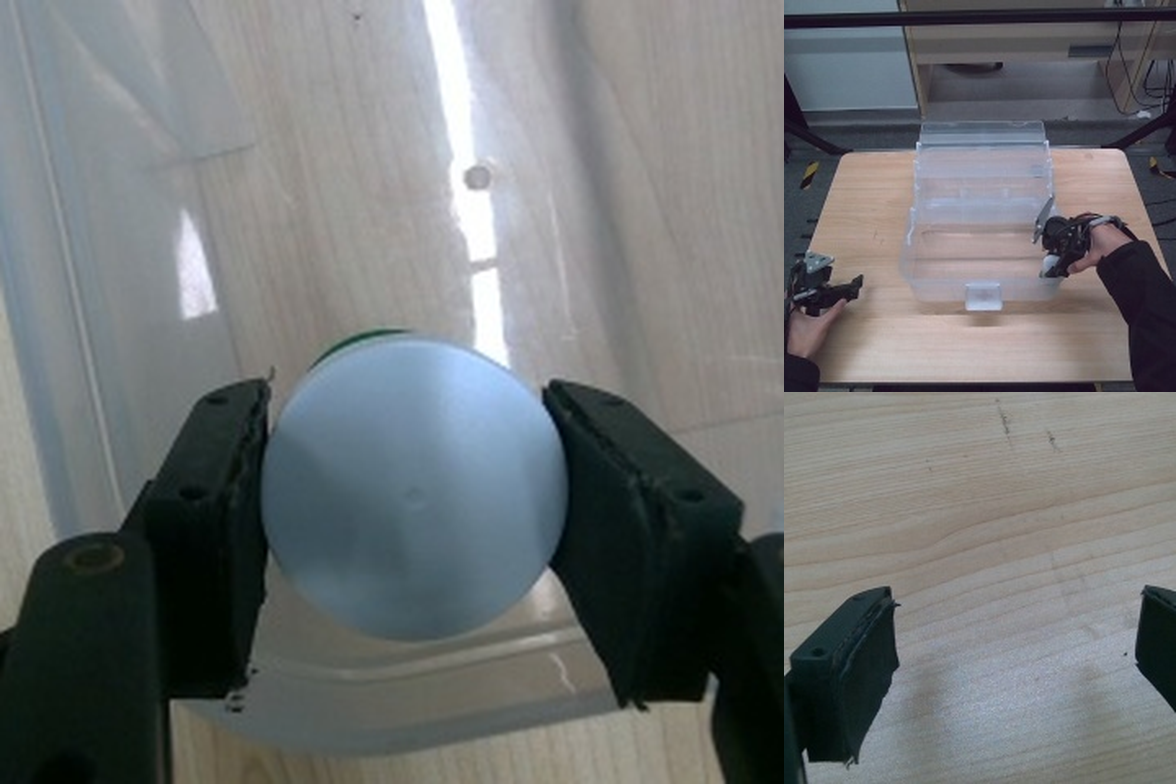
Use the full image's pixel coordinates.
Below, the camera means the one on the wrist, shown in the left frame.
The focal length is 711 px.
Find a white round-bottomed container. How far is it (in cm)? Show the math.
Location: (410, 507)
Endpoints: (266, 453), (563, 528)
Apparent size = sqrt((563 - 266)^2 + (528 - 453)^2) = 306 px
Physical size ≈ 3.9 cm
Distance from the camera = focal length * physical size / apparent size = 711 * 3.9 / 306 = 9.1 cm
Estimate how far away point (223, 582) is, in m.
0.076
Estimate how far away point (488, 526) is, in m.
0.090
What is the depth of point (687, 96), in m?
0.172
